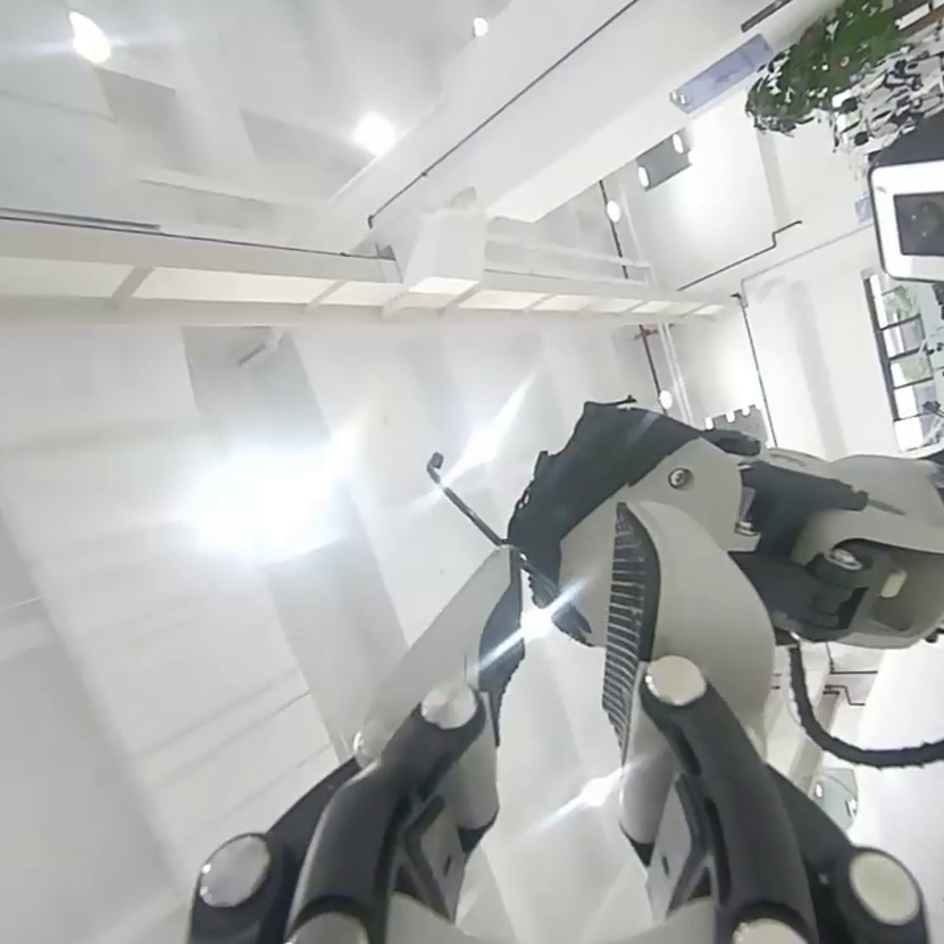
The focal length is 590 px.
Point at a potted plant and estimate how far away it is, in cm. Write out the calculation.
Position in the image: (854, 36)
Edge pixels: (800, 38), (844, 91)
Size in pixels = sqrt((844 - 800)**2 + (91 - 38)**2) = 69 px
True size ~ 51.4 cm
Depth = focal length * true size / size in pixels = 590 * 51.4 / 69 = 439.5 cm
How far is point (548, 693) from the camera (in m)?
5.17
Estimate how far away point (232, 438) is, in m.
4.44
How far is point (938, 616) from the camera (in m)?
0.16
